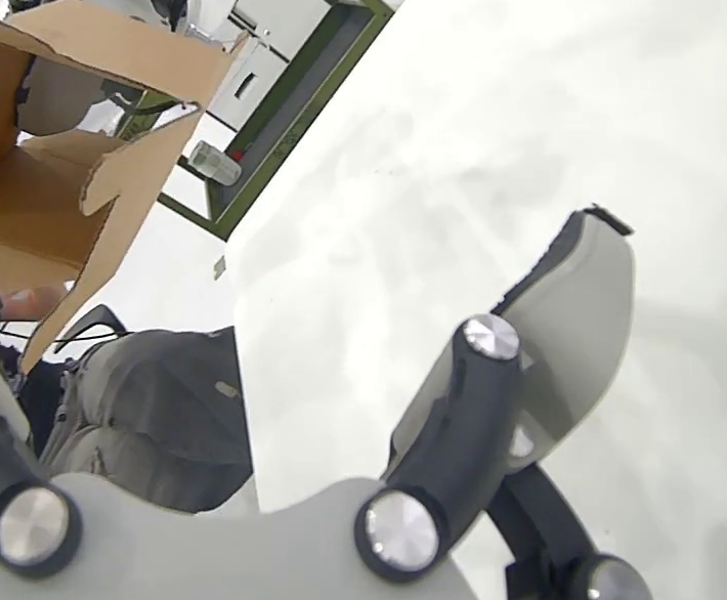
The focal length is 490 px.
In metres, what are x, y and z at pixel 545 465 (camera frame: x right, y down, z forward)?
(0.081, 0.076, 0.273)

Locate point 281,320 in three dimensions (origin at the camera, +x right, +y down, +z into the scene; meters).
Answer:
(-0.087, 0.024, 0.506)

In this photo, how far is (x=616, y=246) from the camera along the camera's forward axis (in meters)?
0.095

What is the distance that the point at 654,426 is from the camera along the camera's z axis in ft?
0.808

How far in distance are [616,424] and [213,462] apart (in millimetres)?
598

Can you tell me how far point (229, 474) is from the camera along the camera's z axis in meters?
0.799

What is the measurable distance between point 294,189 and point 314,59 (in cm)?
84.1

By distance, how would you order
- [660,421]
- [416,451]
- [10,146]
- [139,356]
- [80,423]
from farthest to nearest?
[80,423]
[139,356]
[660,421]
[10,146]
[416,451]

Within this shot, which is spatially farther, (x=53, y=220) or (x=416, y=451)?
(x=53, y=220)

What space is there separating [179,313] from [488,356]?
2547 mm

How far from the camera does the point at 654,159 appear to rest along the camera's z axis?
28.5cm

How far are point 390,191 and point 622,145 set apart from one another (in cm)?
19.3

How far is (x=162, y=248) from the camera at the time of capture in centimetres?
318.8

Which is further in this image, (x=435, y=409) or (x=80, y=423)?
(x=80, y=423)

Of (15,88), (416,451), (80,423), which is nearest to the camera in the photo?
(416,451)

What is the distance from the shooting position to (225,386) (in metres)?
0.677

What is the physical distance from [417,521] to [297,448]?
365 millimetres

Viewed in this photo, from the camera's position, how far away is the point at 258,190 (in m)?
1.091

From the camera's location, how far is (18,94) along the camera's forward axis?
171 millimetres

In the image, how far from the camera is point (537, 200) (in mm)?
332

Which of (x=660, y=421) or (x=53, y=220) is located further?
(x=660, y=421)

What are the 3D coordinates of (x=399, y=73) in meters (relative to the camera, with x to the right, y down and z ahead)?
(0.040, -0.239, 0.516)

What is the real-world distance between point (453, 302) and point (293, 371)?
173mm
